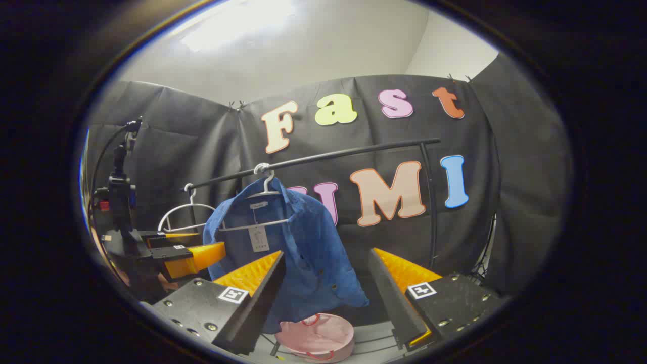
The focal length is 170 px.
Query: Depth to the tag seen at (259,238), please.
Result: Approximately 40.6 centimeters.
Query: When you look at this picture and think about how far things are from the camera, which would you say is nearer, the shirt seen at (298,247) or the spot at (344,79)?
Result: The shirt seen at (298,247).
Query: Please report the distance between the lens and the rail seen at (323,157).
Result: Approximately 42.4 centimeters.
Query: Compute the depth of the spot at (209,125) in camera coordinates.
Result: Approximately 71.6 centimeters.
